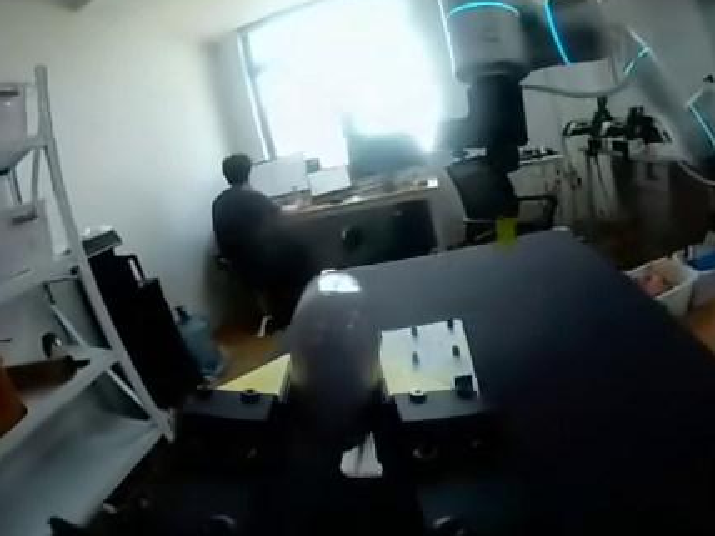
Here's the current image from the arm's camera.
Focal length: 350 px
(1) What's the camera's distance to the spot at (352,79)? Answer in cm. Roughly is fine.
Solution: 277 centimeters
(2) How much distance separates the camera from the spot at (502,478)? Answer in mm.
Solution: 270 millimeters
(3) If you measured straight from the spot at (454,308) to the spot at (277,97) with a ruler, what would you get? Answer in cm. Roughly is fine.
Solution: 300 centimeters
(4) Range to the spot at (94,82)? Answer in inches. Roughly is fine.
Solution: 59 inches
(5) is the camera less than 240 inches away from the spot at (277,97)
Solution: Yes
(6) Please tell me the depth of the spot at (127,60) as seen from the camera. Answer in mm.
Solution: 1740 millimeters
